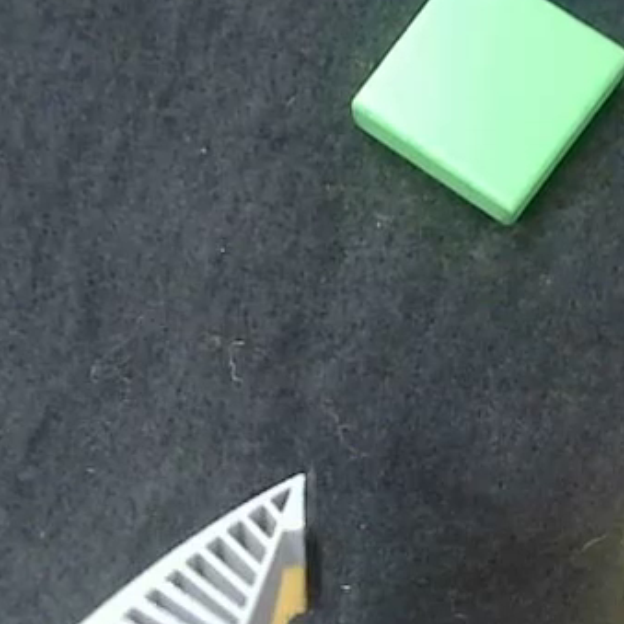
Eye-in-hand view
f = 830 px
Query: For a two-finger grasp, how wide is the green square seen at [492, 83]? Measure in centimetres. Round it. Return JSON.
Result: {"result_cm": 4}
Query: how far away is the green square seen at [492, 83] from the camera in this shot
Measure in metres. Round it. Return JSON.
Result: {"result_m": 0.15}
